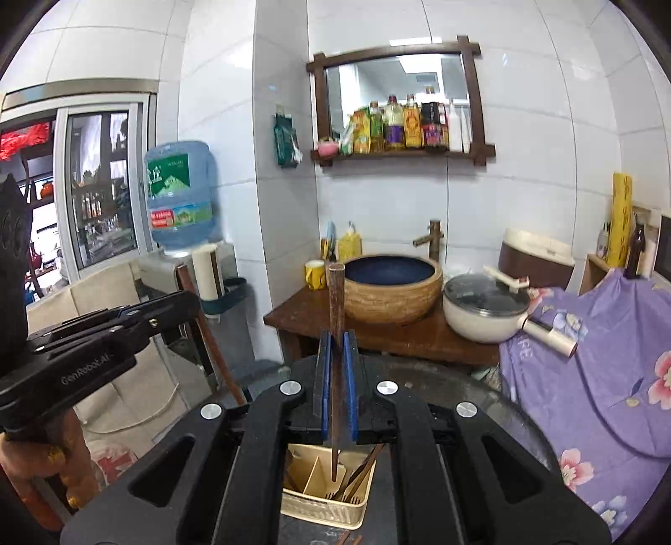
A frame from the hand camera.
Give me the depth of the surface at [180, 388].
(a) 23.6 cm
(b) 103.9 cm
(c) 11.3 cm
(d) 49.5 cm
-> (b) 103.9 cm
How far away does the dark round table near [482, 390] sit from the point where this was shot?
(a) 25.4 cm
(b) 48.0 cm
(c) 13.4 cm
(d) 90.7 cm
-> (b) 48.0 cm
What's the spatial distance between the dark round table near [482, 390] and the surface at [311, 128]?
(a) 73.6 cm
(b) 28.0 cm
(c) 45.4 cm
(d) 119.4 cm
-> (d) 119.4 cm
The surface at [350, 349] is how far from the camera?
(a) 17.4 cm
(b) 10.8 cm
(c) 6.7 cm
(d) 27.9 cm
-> (b) 10.8 cm
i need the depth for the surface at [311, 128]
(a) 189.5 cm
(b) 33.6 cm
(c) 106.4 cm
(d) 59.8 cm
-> (c) 106.4 cm
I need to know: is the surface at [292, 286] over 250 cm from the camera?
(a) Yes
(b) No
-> (b) No
